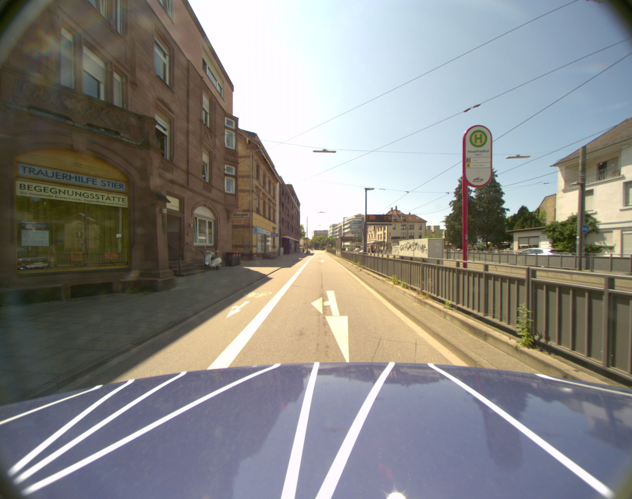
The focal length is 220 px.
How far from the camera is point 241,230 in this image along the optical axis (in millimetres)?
23766

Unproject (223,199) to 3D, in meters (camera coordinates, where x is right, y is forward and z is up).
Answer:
(-6.83, 16.25, 3.87)

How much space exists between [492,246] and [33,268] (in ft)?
174

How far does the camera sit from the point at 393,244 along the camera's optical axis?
71.8 meters

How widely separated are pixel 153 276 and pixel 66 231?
245 centimetres

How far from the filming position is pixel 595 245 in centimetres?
2001

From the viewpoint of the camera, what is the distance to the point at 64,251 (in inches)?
245

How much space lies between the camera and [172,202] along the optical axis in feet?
36.1

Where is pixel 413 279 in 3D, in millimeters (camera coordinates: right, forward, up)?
(2628, 6039, -751)

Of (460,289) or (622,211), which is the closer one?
(460,289)

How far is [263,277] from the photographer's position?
11986 millimetres

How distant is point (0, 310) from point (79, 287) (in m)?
1.25

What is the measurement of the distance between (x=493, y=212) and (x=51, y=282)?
53.8 m

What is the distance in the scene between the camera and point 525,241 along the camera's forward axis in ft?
88.4

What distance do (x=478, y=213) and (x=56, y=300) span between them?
178 feet

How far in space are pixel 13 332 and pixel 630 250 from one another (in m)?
33.5

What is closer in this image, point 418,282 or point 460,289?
point 460,289

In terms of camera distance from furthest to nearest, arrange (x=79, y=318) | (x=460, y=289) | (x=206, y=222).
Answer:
(x=206, y=222)
(x=79, y=318)
(x=460, y=289)

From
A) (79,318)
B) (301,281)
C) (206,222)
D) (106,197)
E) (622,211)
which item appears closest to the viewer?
(79,318)

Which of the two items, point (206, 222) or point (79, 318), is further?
point (206, 222)

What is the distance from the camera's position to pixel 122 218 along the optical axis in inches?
285

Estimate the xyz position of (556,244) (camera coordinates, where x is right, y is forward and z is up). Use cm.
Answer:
(2456, 2278, 80)

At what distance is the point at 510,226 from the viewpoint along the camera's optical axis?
1552 inches
